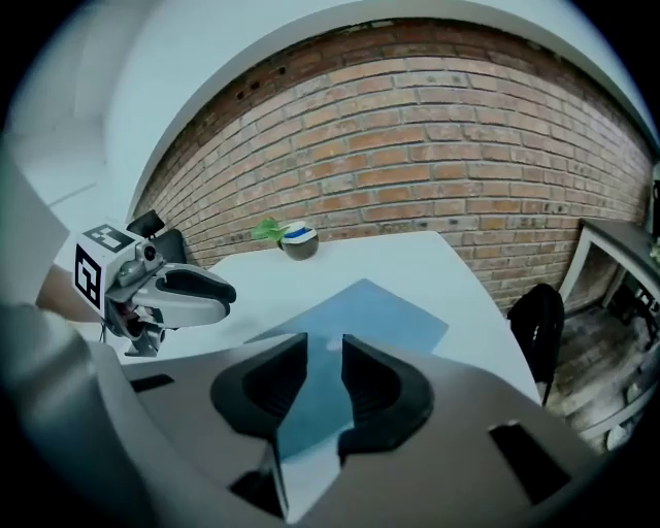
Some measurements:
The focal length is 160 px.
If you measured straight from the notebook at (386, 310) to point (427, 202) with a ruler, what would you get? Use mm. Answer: 425 mm.
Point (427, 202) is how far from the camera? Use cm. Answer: 43.8 cm.
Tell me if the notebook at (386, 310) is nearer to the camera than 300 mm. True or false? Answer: True.
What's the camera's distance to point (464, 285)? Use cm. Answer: 19.7 cm.
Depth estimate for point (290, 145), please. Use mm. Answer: 467 mm.
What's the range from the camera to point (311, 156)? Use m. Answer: 0.469 m.
